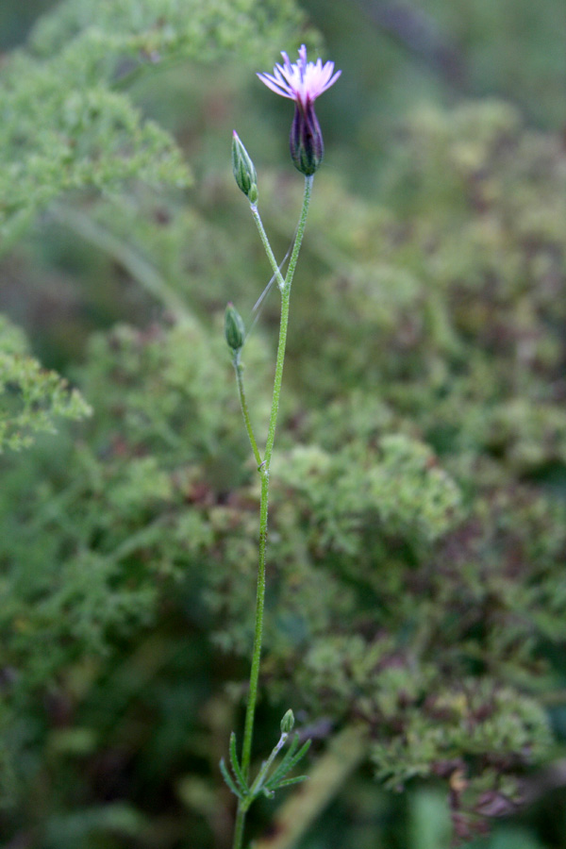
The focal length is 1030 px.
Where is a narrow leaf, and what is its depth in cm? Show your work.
Position in the image: (237, 766)
Edges: (230, 734), (244, 794)
Size in the image = √((244 − 230)² + (794 − 734)²) = 62 px
True size ≈ 1.1 cm
Depth = focal length × true size / size in the image = 1030 × 1.1 / 62 = 18.3 cm
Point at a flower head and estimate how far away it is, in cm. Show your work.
Position in the image: (304, 98)
Edges: (301, 45), (308, 175)
Size in the image = √((308 − 301)² + (175 − 45)²) = 130 px
True size ≈ 2.3 cm
Depth = focal length × true size / size in the image = 1030 × 2.3 / 130 = 18.2 cm
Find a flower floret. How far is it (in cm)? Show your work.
Position in the image: (301, 78)
Edges: (261, 80), (339, 75)
Size in the image = √((339 − 261)² + (80 − 75)²) = 78 px
True size ≈ 1.3 cm
Depth = focal length × true size / size in the image = 1030 × 1.3 / 78 = 17.2 cm
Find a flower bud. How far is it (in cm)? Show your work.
Position in the image: (243, 170)
Edges: (234, 130), (254, 203)
Size in the image = √((254 − 234)² + (203 − 130)²) = 76 px
True size ≈ 1.3 cm
Depth = focal length × true size / size in the image = 1030 × 1.3 / 76 = 17.6 cm
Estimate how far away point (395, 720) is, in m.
0.220
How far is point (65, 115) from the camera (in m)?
0.245
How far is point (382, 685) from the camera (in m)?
0.226
